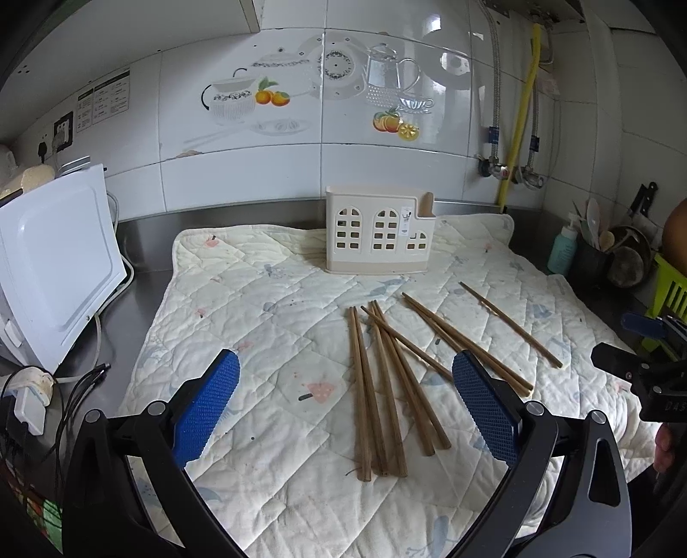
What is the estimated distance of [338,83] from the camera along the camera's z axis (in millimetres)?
398

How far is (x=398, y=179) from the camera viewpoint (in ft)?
1.698

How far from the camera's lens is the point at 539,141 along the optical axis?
51.4cm

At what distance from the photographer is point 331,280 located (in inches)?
17.45

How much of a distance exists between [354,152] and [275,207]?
0.614ft

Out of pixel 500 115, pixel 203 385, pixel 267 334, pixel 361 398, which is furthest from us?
pixel 500 115

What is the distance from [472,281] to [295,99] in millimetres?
471

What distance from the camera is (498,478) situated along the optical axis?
0.151 meters

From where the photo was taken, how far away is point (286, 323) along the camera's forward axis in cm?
33.8

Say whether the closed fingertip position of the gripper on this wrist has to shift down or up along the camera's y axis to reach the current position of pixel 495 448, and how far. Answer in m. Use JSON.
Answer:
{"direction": "down", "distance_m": 0.021}

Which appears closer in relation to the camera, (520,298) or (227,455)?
(227,455)

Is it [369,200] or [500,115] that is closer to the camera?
[369,200]

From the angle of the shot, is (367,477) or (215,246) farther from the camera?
(215,246)

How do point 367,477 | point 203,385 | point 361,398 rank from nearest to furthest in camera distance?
point 203,385, point 367,477, point 361,398

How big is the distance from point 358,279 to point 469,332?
7.98 inches

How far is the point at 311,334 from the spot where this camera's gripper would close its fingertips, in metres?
0.200

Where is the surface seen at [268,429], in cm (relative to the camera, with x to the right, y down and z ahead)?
(-7.0, 13.7, 20.4)

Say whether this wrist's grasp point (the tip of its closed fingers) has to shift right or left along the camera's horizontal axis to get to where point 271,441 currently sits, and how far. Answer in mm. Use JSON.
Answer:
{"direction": "left", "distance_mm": 65}

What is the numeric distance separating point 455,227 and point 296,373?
46.6 centimetres

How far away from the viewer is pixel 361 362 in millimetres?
282

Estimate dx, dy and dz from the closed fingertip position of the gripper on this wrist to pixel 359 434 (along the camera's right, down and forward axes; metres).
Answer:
(0.012, 0.105, 0.075)

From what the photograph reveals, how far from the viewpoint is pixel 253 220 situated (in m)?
0.476

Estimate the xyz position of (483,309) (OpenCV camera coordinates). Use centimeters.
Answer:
(21.7, 5.0, 37.7)

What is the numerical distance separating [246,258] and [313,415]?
13.60 inches

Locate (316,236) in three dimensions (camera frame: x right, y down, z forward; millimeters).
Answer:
(-55, -76, 485)

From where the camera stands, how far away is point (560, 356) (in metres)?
0.269

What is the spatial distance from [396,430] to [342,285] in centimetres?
26.3
